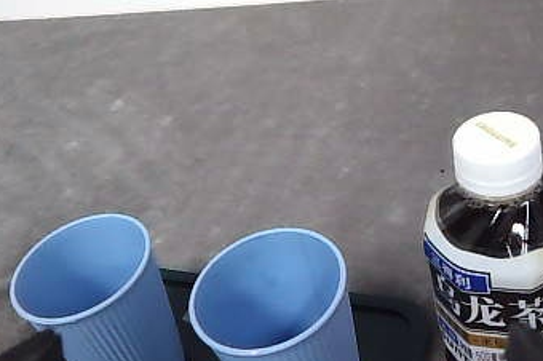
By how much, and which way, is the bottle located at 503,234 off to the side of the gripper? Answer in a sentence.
Seen from the wrist camera, the bottle located at 503,234 is offset from the fingertips by 79 mm right.

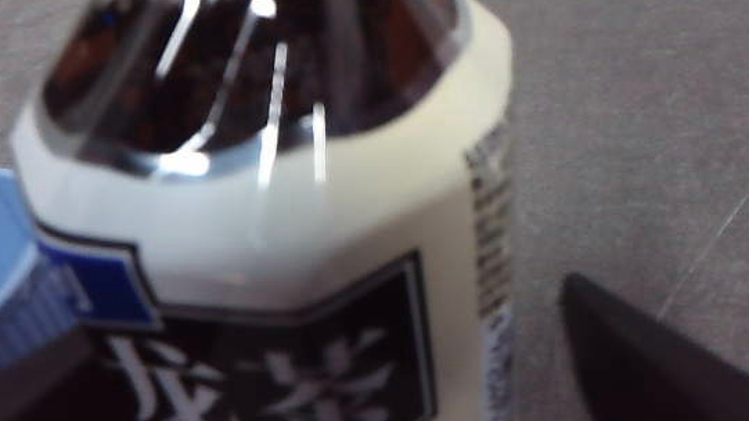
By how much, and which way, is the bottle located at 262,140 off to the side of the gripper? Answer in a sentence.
Seen from the wrist camera, the bottle located at 262,140 is offset from the fingertips by 11 mm left.

